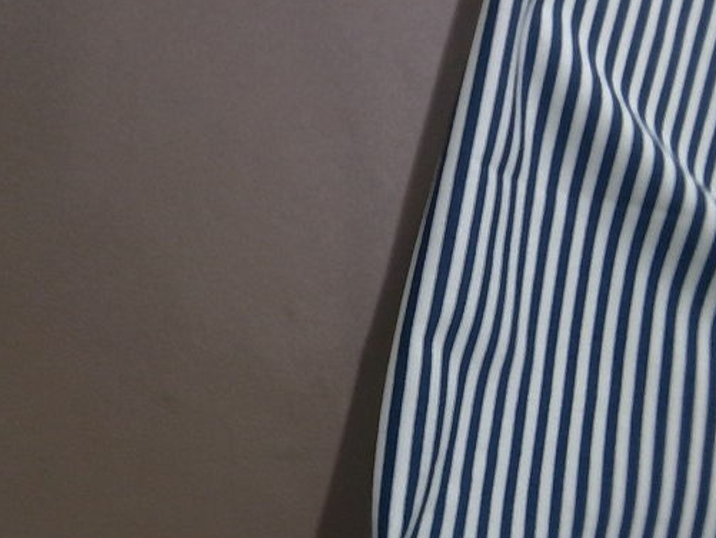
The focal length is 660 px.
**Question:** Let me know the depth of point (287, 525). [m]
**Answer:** 0.161 meters from the camera.

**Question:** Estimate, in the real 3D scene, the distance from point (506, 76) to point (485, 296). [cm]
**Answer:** My estimate is 5.9 centimeters.

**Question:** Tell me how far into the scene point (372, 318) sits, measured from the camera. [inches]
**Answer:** Around 6.6 inches.

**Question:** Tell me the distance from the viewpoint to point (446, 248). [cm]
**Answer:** 17.0 centimeters.

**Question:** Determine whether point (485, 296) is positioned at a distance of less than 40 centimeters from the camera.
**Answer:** yep

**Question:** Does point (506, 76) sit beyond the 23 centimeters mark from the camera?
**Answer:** nope

